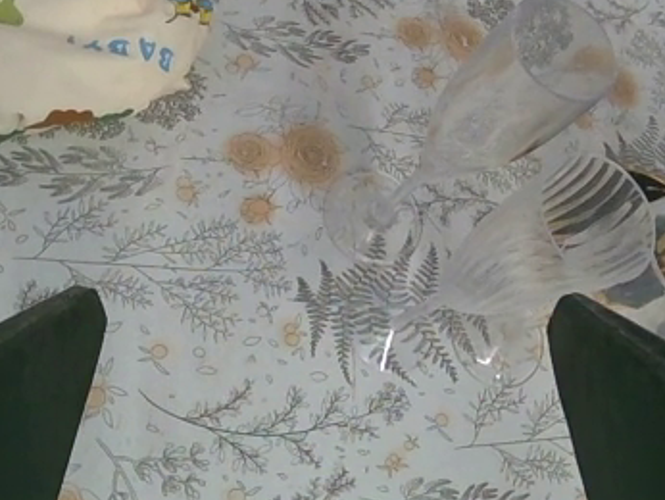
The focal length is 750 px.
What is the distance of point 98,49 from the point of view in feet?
1.354

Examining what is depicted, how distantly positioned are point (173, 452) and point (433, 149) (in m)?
0.212

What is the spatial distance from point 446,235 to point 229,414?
190 mm

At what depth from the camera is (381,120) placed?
52.2 centimetres

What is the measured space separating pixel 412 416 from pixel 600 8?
404mm

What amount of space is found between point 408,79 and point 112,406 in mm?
304

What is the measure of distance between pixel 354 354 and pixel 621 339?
1.146 ft

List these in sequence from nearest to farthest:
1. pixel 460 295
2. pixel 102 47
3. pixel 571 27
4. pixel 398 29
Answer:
pixel 571 27
pixel 460 295
pixel 102 47
pixel 398 29

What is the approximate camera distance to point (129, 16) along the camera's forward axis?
428 millimetres

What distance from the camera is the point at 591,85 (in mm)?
305

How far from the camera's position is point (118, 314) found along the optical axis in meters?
0.420

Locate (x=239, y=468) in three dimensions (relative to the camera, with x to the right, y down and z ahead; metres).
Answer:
(-0.051, 0.119, 0.417)

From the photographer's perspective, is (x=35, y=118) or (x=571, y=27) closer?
(x=571, y=27)

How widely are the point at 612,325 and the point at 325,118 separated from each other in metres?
0.402

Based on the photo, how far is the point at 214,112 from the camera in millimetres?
480

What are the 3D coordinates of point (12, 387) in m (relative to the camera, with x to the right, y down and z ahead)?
(-0.047, 0.020, 0.110)

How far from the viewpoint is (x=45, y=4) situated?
412 millimetres

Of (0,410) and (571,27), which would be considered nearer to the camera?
(0,410)

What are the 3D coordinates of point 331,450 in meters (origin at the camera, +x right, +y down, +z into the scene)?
(-0.001, 0.115, 0.437)

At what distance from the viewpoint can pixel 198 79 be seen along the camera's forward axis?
483 mm

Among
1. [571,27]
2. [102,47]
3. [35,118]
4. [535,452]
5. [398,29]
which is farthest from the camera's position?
[398,29]

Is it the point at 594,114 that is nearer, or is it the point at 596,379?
the point at 596,379

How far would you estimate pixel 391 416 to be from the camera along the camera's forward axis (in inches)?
17.95
